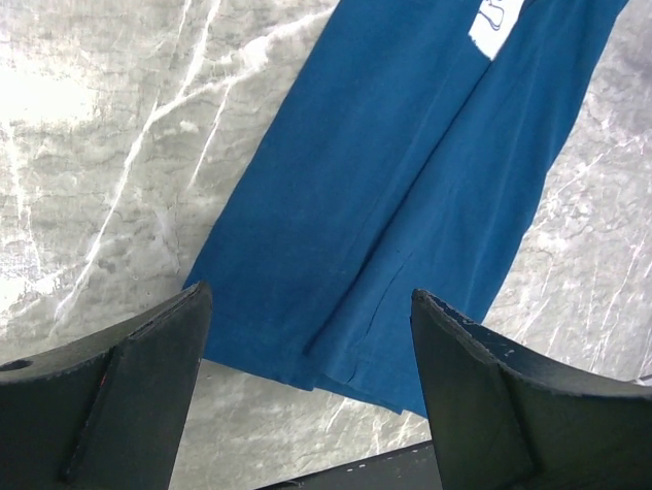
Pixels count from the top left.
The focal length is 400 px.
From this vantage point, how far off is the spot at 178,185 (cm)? 20.5 cm.
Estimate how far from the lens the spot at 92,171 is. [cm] I'd say 18.5 cm.
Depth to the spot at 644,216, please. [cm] The spot at 644,216 sits about 46.8 cm away.
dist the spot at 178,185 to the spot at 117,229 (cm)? About 3.6 cm apart.
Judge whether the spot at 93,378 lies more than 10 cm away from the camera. nope
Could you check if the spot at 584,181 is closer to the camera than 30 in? yep
